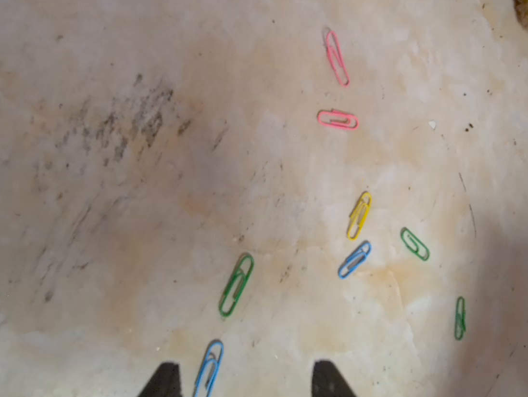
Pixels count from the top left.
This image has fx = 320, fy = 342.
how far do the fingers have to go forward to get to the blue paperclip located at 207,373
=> About 3.6 cm along the axis.
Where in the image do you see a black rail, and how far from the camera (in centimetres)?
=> There isn't a black rail in this view.
